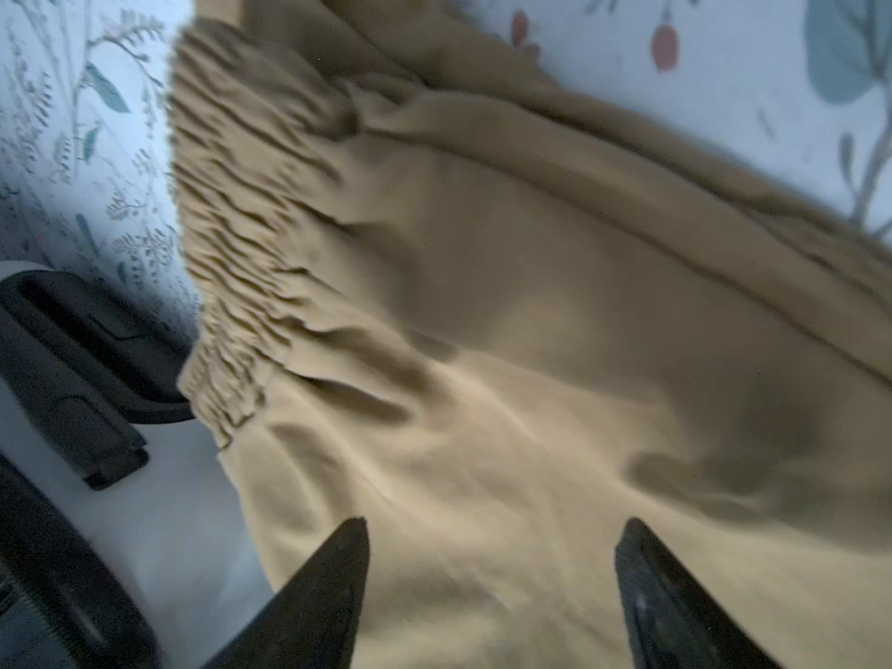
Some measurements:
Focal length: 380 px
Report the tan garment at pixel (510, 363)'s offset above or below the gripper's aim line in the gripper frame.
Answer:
up: 3.6 centimeters
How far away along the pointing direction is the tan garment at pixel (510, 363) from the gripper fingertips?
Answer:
around 2.1 centimeters
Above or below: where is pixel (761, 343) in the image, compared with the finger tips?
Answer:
above
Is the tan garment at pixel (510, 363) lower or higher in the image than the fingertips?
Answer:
higher
